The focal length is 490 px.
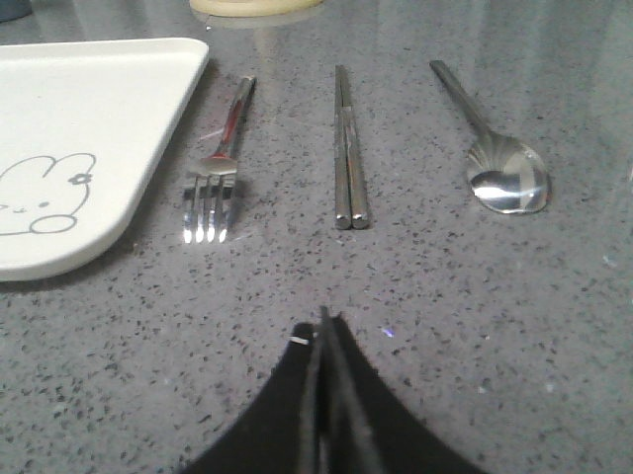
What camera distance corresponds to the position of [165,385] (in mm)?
152

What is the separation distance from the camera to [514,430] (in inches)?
5.32

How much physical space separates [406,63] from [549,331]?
0.248 m

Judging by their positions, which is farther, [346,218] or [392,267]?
[346,218]

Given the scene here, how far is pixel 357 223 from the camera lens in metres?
0.209

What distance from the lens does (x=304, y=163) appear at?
10.01 inches

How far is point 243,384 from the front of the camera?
151mm

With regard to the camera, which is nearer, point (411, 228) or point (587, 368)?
point (587, 368)

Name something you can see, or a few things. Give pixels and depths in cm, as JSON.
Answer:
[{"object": "spoon", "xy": [495, 148], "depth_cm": 25.1}, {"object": "silver fork", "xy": [216, 168], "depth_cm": 23.4}]

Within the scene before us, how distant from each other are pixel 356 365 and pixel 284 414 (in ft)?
0.064

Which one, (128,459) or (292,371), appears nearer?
(292,371)

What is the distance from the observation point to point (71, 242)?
8.24 inches

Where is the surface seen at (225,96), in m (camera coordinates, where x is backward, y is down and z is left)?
(-0.328, -0.087, 0.059)

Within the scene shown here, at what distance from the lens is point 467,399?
0.469 feet

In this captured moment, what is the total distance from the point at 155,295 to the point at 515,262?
0.137 m

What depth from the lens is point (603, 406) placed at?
0.139 metres

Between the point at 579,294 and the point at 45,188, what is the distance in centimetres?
24.1

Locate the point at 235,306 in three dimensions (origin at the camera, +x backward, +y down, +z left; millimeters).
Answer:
(-177, 29, 28)
